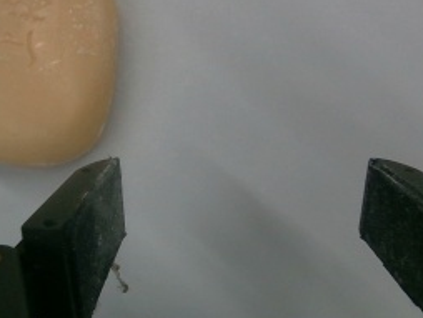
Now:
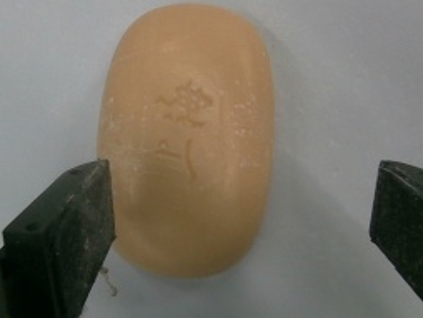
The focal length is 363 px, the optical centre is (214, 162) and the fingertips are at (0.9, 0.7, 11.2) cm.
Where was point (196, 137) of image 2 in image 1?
[37, 29]
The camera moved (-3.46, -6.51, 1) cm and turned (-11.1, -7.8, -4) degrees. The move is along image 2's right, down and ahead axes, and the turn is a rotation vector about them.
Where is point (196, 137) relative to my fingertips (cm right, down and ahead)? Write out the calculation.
Match in image 1: (37, 29)
Lens distortion: small
Corrected for the turn = (37, 29) rotated by (11.1, 7.8, 4) degrees = (93, -59)
Shift in y = -59 - 137 = -196 px
Pixels from centre = -59 - 162 = -221 px
Depth = (focal length * move down - pixels from centre * move ahead) / shift = (363 * (-6.51) - (-221) * 1) / (-196) = (-2363.13 - (-221)) / (-196) = -2142.13 / (-196) = 10.9 cm
Right of the camera = (x - centre x) * depth / focal length = (196 - 214) * 10.9 / 363 = -0.5 cm
Down from the camera = (y - centre y) * depth / focal length = (137 - 162) * 10.9 / 363 = -0.8 cm
Offset = (right, down, depth) - fingertips = (-0.5, -0.8, 10.9) - (0.9, 0.7, 11.2) = (-1.4, -1.5, -0.3) cm
Between the fingers? maybe
